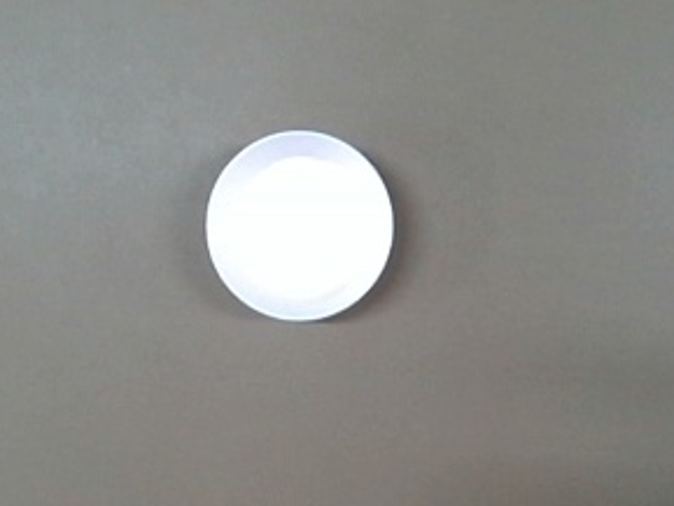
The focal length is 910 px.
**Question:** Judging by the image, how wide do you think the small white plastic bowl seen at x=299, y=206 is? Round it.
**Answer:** ~5 inches

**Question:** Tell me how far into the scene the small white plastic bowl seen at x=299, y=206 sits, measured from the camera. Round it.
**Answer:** ~24 inches

